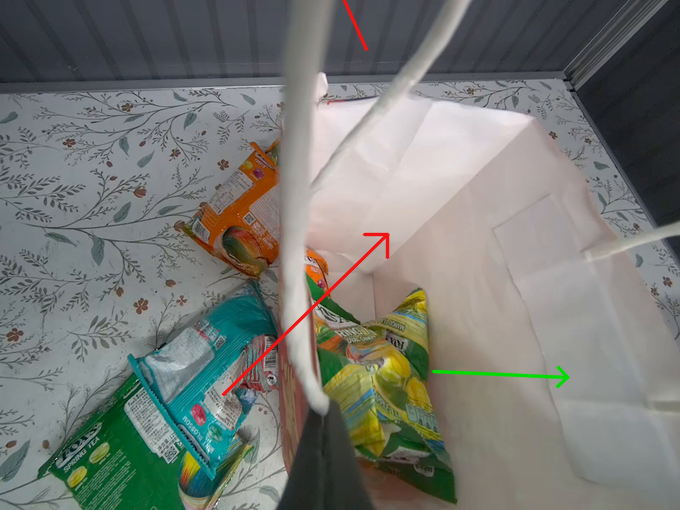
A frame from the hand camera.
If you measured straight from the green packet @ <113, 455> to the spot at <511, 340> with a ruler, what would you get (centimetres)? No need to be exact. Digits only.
35

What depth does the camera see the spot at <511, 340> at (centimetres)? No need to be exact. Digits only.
19

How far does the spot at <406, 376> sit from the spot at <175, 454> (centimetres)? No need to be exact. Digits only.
23

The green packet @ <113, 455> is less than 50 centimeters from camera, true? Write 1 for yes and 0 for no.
1

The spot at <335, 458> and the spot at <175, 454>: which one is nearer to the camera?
spot at <335, 458>

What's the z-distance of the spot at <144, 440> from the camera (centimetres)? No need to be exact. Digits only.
26

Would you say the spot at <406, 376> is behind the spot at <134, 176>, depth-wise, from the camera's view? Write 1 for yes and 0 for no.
0

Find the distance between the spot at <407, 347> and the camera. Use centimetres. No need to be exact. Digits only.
25

